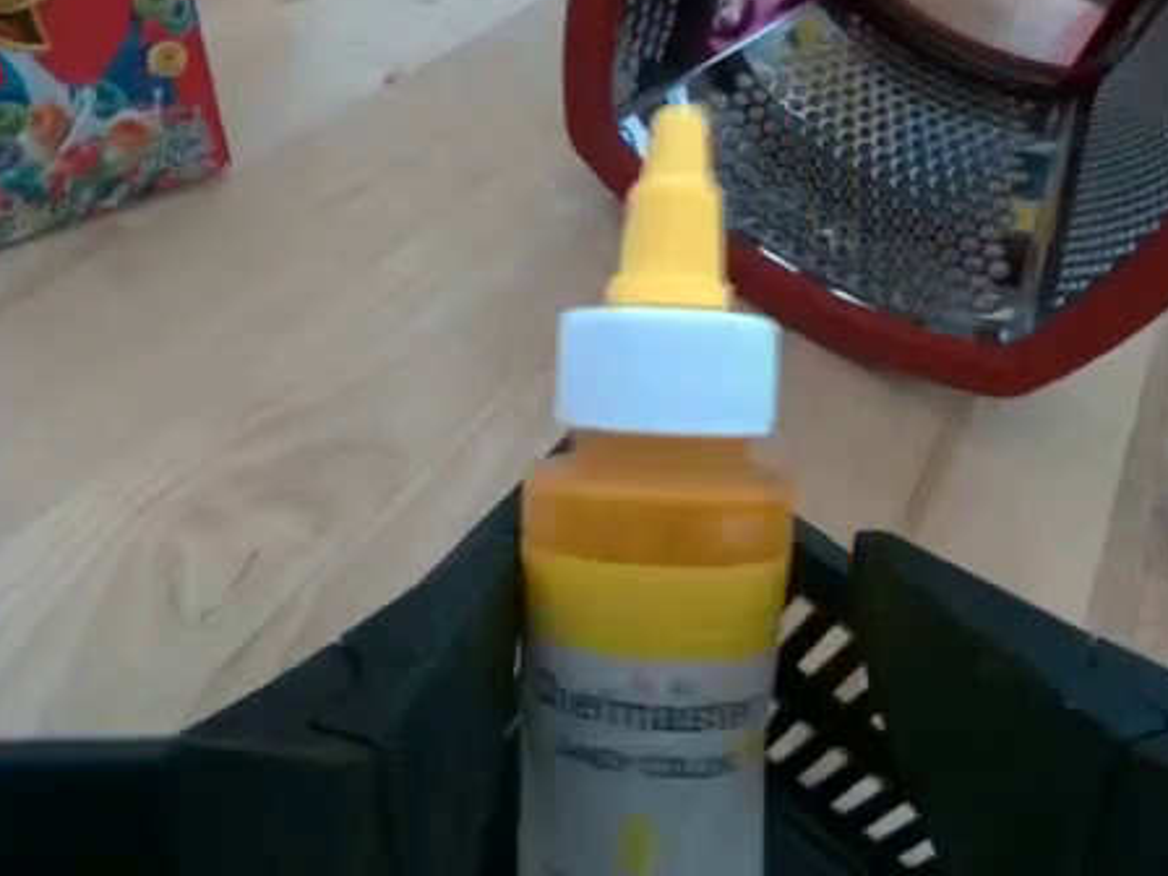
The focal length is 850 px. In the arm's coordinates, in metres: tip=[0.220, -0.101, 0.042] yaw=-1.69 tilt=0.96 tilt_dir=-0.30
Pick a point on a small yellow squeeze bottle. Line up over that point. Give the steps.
Small yellow squeeze bottle: pixel (645, 564)
Where the gripper would land: (681, 561)
Error right in the picture ~ -0.010 m
Error up in the picture ~ -0.008 m
Picture right, in the arm's axes = (cos(yaw), sin(yaw)) = (cos(-1.69), sin(-1.69)) = (-0.119, -0.993)
Picture up, in the arm's axes = (-sin(yaw), cos(yaw)) = (0.993, -0.119)
Move = error right * picture right + error up * picture up = -0.010 * (-0.119, -0.993) + (-0.008) * (0.993, -0.119) = (-0.007, 0.011) m
Target = tip + move = (0.220, -0.101) + (-0.007, 0.011) = (0.213, -0.090) m
Distance to move = sqrt((-0.007)**2 + 0.011**2) = 0.013 m
Lined up already (within 0.02 m)? 0.013 < 0.02, so yes
